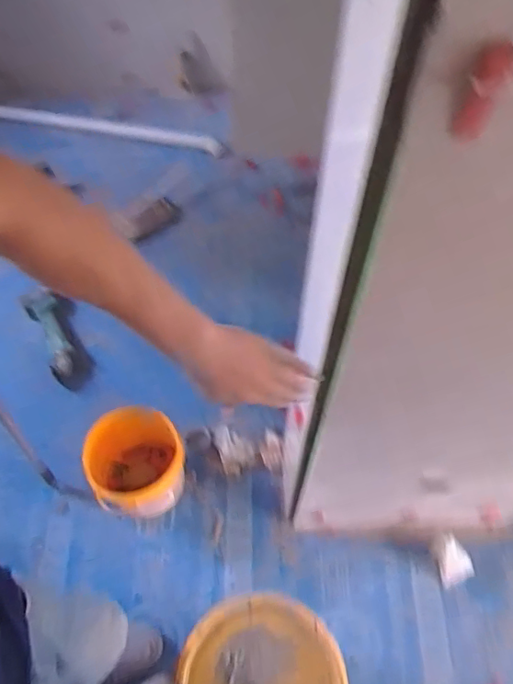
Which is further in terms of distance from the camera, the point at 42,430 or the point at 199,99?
the point at 199,99

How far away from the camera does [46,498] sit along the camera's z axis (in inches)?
54.94

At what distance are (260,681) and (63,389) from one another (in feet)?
3.23

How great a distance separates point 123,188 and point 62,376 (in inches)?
28.65

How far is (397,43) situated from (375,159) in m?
0.09

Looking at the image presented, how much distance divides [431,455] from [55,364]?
1.11m

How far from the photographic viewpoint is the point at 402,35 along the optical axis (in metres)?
0.36

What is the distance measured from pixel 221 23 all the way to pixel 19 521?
1.89 m

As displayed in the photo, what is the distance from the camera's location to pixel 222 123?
2.32 m

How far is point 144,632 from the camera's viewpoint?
1270 millimetres

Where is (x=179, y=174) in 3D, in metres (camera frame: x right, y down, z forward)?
(-0.285, -0.622, 1.953)

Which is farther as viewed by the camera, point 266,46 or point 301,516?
point 266,46

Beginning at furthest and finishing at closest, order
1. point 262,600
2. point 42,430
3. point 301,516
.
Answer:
point 42,430 > point 301,516 > point 262,600

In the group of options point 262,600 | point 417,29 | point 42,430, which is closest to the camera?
point 417,29

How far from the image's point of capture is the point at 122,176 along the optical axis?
75.49 inches

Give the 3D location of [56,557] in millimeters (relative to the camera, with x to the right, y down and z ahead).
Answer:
(-506, 545, 1332)

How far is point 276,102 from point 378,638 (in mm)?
2015

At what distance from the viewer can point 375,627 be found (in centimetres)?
122.2

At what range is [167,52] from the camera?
2.09 meters

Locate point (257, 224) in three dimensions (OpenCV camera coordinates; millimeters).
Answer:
(5, -417, 1873)

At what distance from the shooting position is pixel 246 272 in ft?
5.86

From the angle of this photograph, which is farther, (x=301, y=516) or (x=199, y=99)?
(x=199, y=99)

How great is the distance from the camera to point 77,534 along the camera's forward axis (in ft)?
4.49
